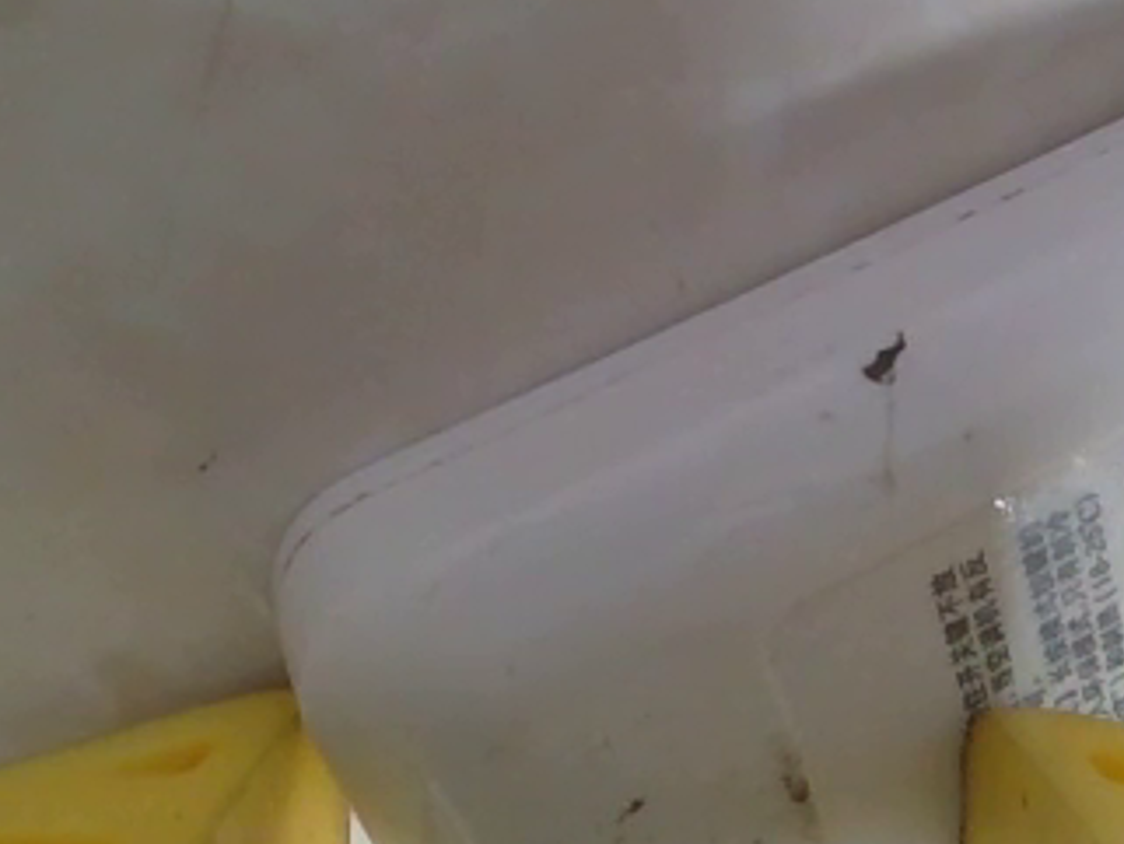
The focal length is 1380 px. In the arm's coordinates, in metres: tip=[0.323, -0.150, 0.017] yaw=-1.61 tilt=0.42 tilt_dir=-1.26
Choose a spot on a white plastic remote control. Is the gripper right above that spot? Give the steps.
White plastic remote control: at (943, 414)
Going straight down, the gripper lands at: (653, 752)
Error right in the image ≈ 0.014 m
Error up in the image ≈ 0.028 m
Image right, in the arm's axes = (cos(yaw), sin(yaw)) = (cos(-1.61), sin(-1.61)) = (-0.039, -0.999)
Image up, in the arm's axes = (-sin(yaw), cos(yaw)) = (0.999, -0.039)
Move = error right × image right + error up × image up = 0.014 × (-0.039, -0.999) + 0.028 × (0.999, -0.039) = (0.027, -0.015) m
Goal = tip + move = (0.323, -0.150) + (0.027, -0.015) = (0.350, -0.165) m
Length of the move = √(0.027² + (-0.015)²) = 0.031 m
Lined up (within 0.02 m)? 0.031 ≥ 0.02, so no
